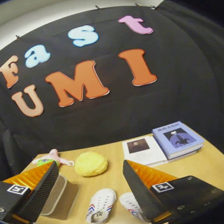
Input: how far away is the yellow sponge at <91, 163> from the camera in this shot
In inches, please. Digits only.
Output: 19.2
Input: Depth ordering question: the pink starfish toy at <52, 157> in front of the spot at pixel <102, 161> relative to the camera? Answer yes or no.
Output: no
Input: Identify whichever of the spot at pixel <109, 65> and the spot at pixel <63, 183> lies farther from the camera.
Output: spot at pixel <109, 65>
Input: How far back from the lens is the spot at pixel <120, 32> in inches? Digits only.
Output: 26.3
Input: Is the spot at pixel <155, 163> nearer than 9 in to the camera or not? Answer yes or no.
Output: no
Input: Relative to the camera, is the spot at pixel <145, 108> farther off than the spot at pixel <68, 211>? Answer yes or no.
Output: yes
